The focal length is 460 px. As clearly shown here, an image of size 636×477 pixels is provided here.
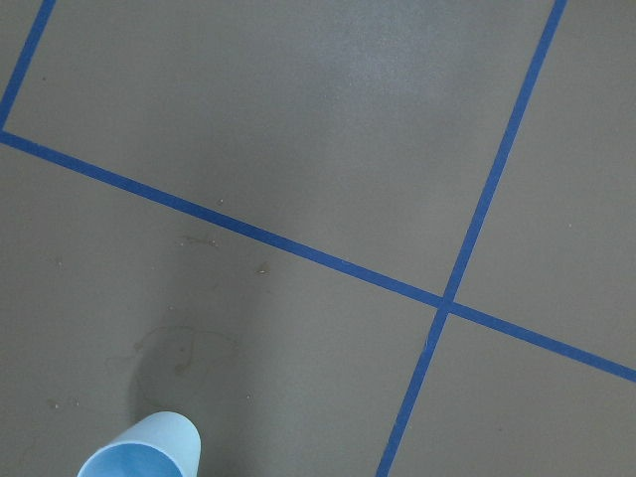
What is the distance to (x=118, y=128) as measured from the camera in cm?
37.5

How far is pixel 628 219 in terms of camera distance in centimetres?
39.5

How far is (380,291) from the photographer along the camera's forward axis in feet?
1.262

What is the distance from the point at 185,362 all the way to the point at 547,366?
305mm

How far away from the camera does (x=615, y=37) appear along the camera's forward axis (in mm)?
395

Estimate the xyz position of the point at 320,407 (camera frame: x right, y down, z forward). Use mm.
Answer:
(2, 143, 382)

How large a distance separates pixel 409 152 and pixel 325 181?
0.075 meters

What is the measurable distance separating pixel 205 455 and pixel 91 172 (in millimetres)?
251

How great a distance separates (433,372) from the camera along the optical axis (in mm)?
387

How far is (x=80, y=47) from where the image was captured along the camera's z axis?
1.228ft

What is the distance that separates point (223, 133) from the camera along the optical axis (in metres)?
0.379

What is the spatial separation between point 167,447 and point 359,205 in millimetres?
229

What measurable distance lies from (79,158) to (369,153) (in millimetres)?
238

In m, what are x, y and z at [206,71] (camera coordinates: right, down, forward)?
(-0.093, -0.137, 0.379)

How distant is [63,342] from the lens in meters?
0.372

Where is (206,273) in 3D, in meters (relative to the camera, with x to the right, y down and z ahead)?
(-0.092, 0.030, 0.378)

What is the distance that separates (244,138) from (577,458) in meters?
0.394

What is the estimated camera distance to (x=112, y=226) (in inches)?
14.75
